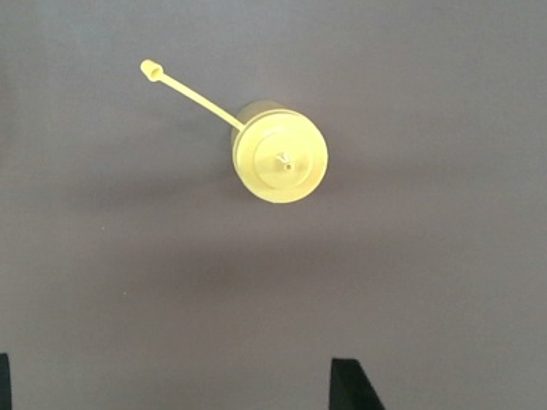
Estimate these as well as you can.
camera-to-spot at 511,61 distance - 529 millimeters
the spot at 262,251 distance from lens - 550 millimeters
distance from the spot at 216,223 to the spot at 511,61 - 317 millimeters
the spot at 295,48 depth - 507 millimeters
